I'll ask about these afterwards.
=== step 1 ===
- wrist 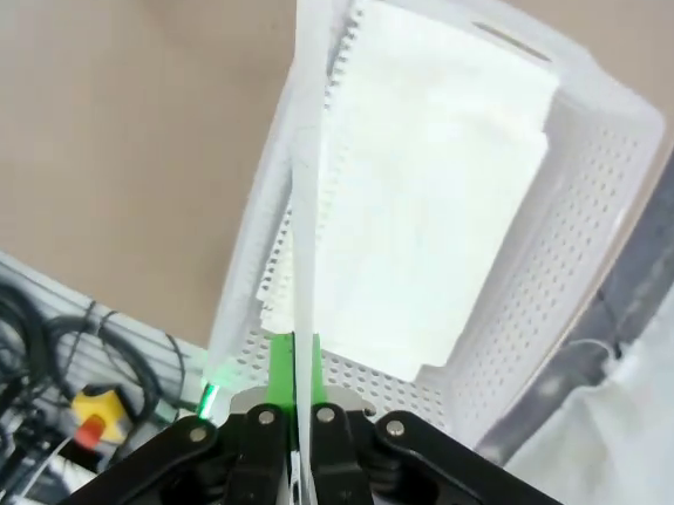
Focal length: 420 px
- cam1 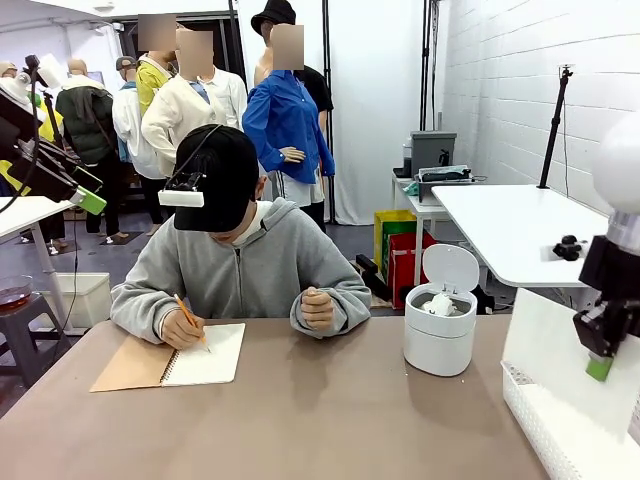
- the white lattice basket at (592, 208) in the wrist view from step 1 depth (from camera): 23.7 cm
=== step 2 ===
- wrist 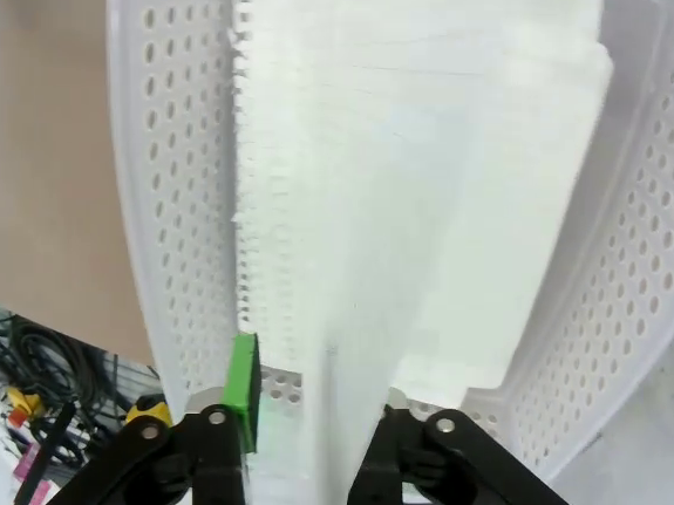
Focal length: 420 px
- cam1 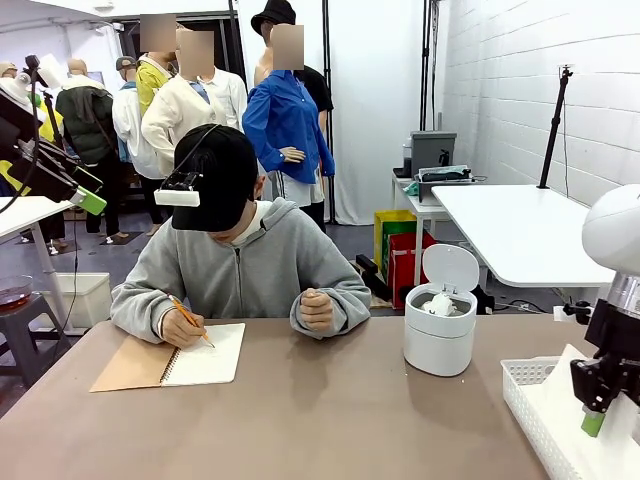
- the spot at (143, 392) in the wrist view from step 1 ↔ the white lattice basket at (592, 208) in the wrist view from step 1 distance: 61.0 cm
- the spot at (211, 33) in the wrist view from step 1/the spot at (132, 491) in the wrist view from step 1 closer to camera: The spot at (132, 491) in the wrist view from step 1
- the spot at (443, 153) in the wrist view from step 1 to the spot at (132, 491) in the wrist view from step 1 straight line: 26.8 cm
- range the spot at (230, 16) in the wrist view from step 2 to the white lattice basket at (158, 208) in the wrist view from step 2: 8.9 cm
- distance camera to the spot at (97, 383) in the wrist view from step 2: 59.2 cm
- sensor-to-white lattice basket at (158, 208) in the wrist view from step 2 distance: 15.3 cm
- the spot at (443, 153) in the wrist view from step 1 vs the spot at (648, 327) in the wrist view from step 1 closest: The spot at (443, 153) in the wrist view from step 1
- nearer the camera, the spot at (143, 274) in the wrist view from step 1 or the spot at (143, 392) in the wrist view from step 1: The spot at (143, 274) in the wrist view from step 1
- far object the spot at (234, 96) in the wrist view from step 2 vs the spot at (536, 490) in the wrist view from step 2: The spot at (234, 96) in the wrist view from step 2
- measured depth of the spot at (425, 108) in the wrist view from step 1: 27.1 cm
